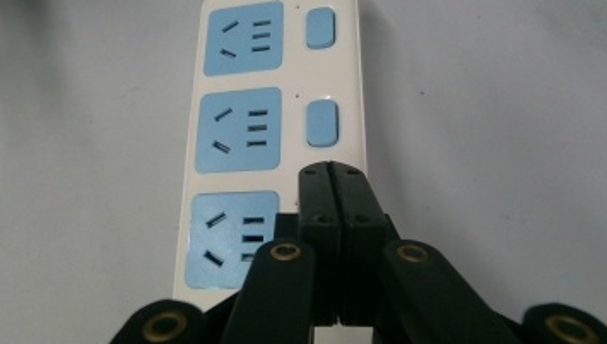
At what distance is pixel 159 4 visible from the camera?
209 millimetres

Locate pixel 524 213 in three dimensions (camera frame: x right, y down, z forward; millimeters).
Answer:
(84, 16, 144)

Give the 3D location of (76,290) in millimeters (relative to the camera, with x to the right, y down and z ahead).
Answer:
(-106, 55, 168)

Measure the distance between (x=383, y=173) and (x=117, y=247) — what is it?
127 millimetres

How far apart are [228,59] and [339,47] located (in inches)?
1.82

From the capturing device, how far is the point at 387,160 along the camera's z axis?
16.0 cm

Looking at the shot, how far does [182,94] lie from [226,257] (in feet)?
0.32

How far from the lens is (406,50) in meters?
0.17

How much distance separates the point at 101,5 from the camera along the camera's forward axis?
0.714 feet

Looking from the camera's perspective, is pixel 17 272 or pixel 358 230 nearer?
pixel 358 230

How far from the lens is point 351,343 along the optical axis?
0.10 m

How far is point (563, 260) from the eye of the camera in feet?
0.45

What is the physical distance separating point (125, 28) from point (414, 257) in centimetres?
21.0

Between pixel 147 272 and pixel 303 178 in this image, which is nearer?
pixel 303 178

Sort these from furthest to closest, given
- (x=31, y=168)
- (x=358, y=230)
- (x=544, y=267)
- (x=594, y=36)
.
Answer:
1. (x=31, y=168)
2. (x=594, y=36)
3. (x=544, y=267)
4. (x=358, y=230)

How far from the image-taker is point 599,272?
5.29 inches

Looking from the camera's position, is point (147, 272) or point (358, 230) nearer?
point (358, 230)

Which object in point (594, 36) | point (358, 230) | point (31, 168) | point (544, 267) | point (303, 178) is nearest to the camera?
point (358, 230)

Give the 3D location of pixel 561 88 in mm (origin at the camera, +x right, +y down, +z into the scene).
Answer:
(106, -34, 155)

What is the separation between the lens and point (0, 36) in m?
0.23

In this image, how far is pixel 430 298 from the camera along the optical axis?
59mm

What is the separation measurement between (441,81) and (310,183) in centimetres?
10.4
